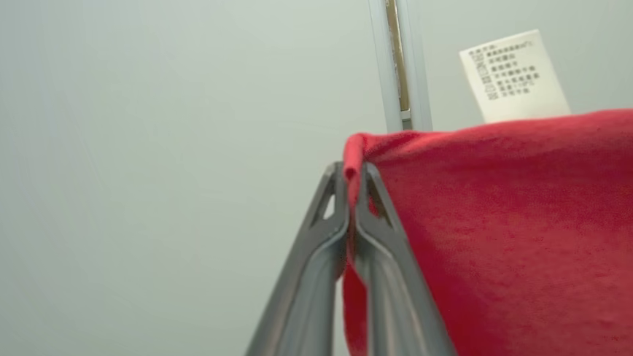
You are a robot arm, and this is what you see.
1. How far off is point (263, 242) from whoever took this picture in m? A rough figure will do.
0.68
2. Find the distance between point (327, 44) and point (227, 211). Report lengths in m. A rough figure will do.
0.37
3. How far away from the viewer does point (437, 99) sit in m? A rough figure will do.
0.66
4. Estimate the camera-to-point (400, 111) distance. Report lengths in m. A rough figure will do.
0.68
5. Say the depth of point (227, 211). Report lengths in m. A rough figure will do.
0.68
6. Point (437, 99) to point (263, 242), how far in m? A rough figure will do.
0.43
